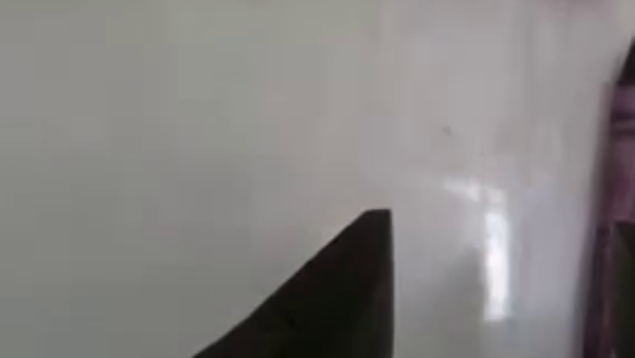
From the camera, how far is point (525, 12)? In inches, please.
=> Approx. 6.3 in
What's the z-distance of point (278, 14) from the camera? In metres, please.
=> Approx. 0.158 m
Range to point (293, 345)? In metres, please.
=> Approx. 0.067 m
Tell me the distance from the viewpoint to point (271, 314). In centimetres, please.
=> Approx. 7.4 cm
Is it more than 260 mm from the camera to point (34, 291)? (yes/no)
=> No
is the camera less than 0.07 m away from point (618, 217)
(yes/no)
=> No
